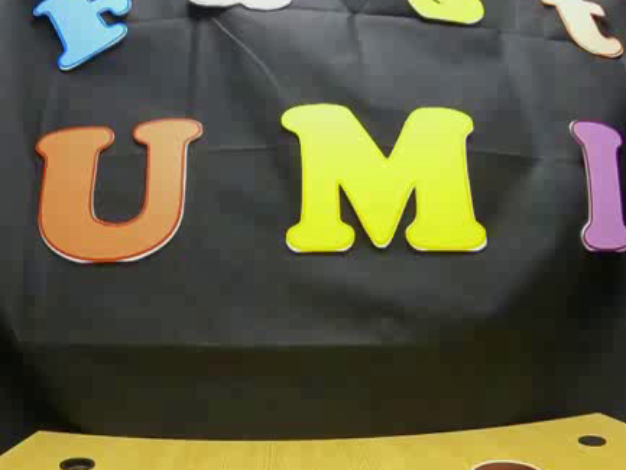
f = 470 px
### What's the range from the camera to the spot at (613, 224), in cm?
about 87 cm

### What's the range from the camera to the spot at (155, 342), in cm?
about 71 cm

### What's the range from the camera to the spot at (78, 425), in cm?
about 65 cm

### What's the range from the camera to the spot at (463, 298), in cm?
about 80 cm

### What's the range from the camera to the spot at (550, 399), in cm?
about 78 cm

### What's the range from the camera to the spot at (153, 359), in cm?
about 70 cm

